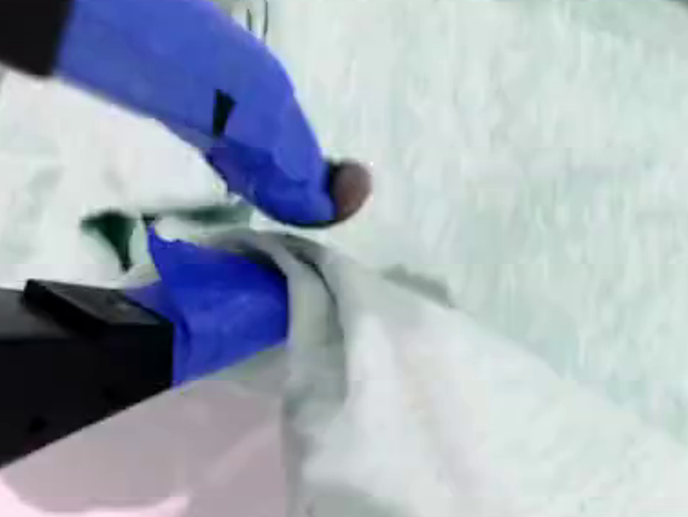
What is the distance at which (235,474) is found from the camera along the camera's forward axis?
179 mm

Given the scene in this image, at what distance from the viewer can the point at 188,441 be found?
0.189 m

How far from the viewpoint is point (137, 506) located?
19.4 centimetres

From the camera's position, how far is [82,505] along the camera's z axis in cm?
20.4
